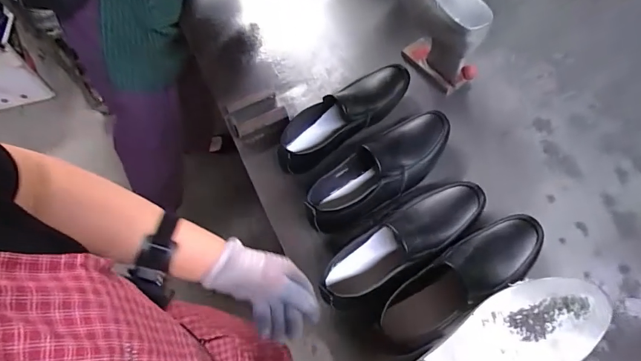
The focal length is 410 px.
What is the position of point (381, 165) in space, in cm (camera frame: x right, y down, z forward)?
(10.0, -2.5, 65.6)

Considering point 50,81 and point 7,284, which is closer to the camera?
point 7,284

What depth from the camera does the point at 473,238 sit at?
0.606 m

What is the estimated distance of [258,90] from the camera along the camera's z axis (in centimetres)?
82.3

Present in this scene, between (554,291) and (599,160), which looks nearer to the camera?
(554,291)

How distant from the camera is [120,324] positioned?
0.292 metres

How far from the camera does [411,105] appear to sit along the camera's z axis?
779mm

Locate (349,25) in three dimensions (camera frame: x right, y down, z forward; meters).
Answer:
(0.074, -0.385, 1.008)

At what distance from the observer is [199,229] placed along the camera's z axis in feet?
1.521

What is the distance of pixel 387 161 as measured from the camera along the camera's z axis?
0.668 meters

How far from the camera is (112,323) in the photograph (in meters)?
0.284

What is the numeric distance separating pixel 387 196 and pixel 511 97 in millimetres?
337

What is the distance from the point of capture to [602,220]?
2.146 feet

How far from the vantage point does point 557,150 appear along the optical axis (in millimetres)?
727

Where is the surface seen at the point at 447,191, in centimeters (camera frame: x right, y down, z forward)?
(20.8, 1.7, 65.7)

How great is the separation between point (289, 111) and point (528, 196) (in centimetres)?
46.9

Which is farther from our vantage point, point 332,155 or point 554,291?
point 332,155

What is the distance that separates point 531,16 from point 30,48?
174.8cm

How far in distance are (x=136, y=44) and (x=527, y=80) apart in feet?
2.732

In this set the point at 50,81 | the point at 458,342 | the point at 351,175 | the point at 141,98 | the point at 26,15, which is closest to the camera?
the point at 458,342

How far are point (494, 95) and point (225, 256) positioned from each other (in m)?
0.612

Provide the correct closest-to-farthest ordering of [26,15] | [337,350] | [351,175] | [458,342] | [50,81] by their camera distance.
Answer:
[458,342], [337,350], [351,175], [26,15], [50,81]

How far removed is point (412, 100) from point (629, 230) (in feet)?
1.386
